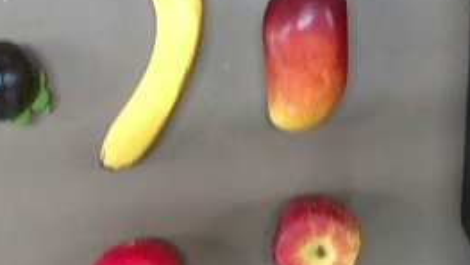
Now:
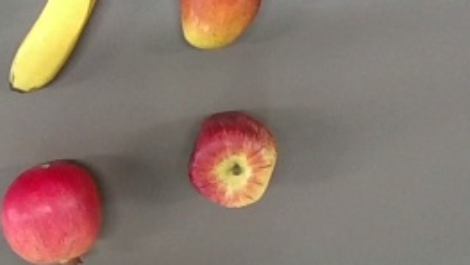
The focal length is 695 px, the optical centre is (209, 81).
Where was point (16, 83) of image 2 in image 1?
[107, 161]
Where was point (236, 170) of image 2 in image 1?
[321, 254]
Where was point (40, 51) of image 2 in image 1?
[130, 130]
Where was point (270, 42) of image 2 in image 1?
[355, 125]
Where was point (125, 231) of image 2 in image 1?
out of view
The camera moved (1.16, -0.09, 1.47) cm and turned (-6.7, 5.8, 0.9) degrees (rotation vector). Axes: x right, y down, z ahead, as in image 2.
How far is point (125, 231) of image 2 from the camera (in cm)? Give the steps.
Same point in image 1: out of view, so can't triangulate
Depth by eye ≈ 59.2 cm
